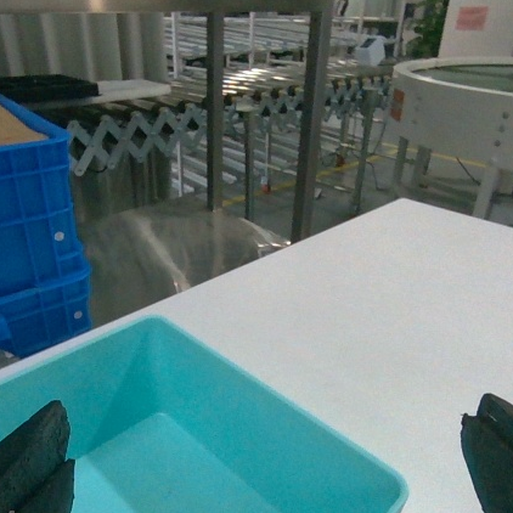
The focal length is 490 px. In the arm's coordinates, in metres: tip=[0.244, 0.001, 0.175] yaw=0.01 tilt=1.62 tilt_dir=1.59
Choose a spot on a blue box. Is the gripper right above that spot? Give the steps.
Blue box: pixel (231, 382)
Where the gripper would land: below the picture
Offset right in the picture ≈ -0.008 m
Offset up in the picture ≈ 0.199 m
Picture right, in the arm's axes = (cos(yaw), sin(yaw)) = (cos(0.01), sin(0.01)) = (1.000, 0.010)
Picture up, in the arm's axes = (-sin(yaw), cos(yaw)) = (-0.010, 1.000)
Move = offset right · picture right + offset up · picture up = -0.008 · (1.000, 0.010) + 0.199 · (-0.010, 1.000) = (-0.010, 0.199) m
Target = tip + move = (0.244, 0.001) + (-0.010, 0.199) = (0.234, 0.200) m
Length of the move = √((-0.010)² + 0.199²) = 0.199 m
Lined up (within 0.02 m)? 0.199 ≥ 0.02, so no
